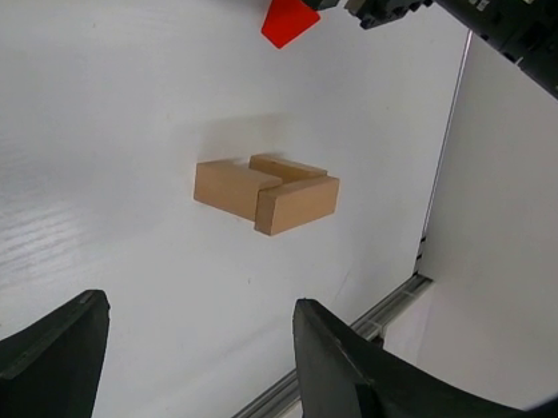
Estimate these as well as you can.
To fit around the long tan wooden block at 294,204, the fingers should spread 28 mm.
